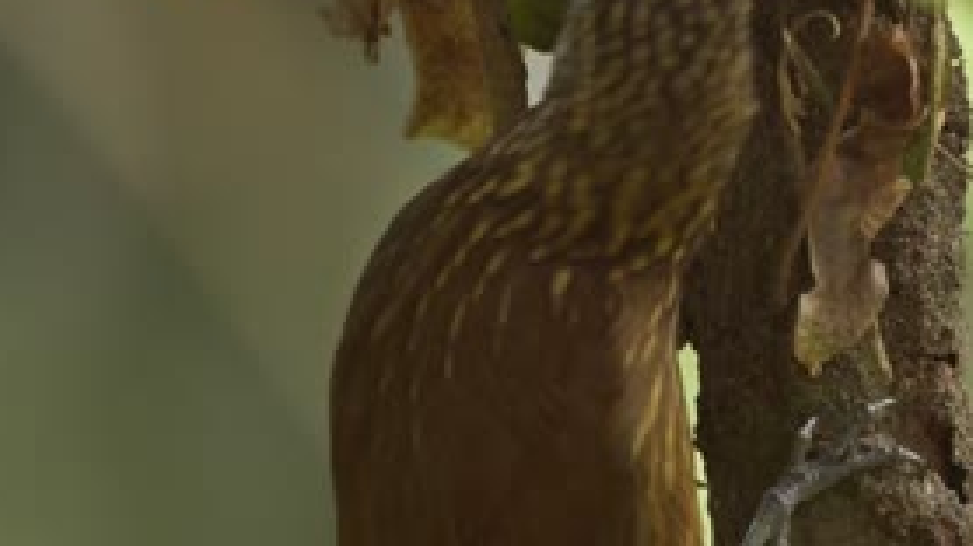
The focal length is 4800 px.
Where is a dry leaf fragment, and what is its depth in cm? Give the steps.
Location: (862, 204)
Edges: (820, 369), (897, 29)
Span in pixels = √((897 - 820)² + (369 - 29)²) = 349 px
Physical span ≈ 4.4 cm
Depth = focal length × physical span / span in pixels = 4800 × 4.4 / 349 = 60.5 cm
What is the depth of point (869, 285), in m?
0.597
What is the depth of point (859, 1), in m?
0.603
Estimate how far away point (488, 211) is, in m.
0.629
